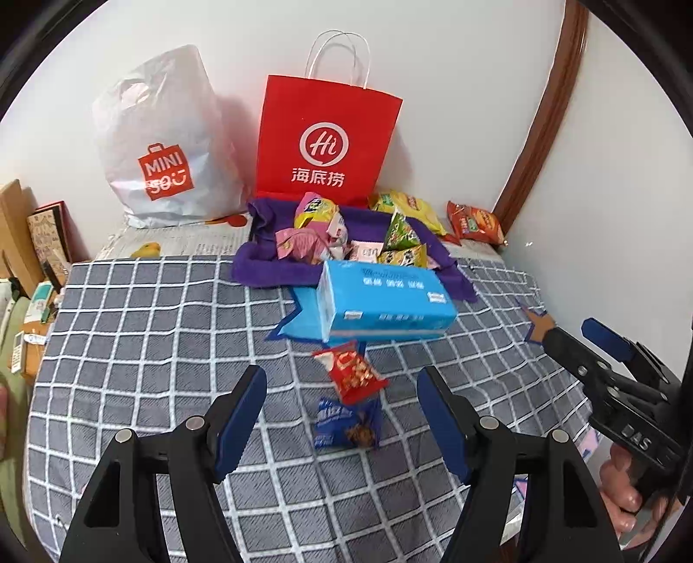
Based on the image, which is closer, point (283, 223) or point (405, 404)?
point (405, 404)

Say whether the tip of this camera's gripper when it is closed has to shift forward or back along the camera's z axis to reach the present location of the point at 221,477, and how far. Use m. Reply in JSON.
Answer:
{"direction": "back", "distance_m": 0.073}

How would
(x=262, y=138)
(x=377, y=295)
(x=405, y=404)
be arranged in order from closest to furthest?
(x=405, y=404)
(x=377, y=295)
(x=262, y=138)

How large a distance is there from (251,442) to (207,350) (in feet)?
0.364

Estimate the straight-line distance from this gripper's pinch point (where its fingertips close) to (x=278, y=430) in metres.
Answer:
0.124

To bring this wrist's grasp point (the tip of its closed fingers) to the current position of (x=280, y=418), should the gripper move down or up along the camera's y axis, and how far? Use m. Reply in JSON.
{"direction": "down", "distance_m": 0.072}

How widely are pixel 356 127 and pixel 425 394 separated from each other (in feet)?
1.433

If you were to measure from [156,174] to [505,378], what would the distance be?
0.614 metres

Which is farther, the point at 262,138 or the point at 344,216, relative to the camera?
the point at 344,216

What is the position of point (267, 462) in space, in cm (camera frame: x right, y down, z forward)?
(-6.1, 13.3, 18.5)

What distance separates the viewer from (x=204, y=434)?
6.6 cm

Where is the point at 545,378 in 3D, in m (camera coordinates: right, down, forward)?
(0.318, 0.121, 0.312)

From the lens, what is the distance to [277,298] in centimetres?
32.5

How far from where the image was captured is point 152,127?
0.829ft

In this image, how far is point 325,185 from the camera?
0.459 metres

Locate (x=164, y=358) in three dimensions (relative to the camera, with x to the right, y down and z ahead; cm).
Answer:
(-18.3, 6.0, 22.7)

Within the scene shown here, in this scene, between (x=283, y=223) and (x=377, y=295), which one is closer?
(x=377, y=295)

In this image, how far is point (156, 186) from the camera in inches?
13.05

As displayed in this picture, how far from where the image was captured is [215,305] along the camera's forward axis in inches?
11.62

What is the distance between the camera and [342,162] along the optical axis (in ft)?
1.413

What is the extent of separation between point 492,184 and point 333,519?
2.708 ft

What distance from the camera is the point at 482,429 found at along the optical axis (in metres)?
0.067

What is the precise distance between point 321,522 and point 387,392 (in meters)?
0.150

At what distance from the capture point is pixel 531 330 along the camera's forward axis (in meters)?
0.395

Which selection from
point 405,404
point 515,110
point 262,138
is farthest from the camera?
point 515,110

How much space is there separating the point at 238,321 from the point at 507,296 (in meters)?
0.479

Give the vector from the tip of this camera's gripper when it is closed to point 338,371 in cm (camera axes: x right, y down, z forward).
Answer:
(-0.3, 3.5, 12.6)
